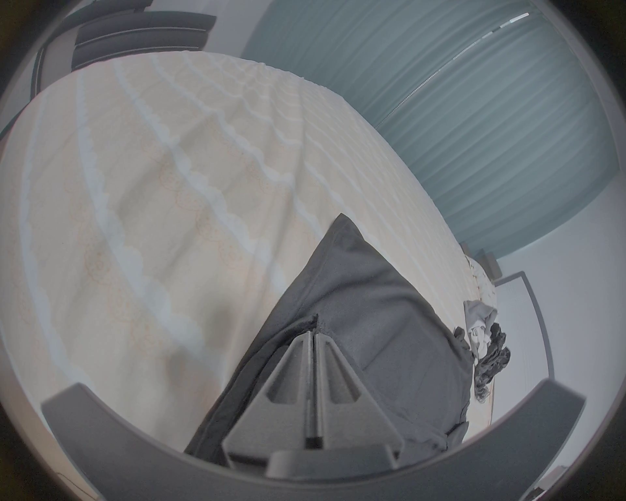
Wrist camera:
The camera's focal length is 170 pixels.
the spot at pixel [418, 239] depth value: 15.6 inches
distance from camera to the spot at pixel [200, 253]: 4.1 inches
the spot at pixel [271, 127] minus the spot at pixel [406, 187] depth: -14.7 inches
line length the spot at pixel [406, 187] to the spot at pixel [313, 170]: 21.0 inches
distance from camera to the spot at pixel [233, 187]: 5.6 inches
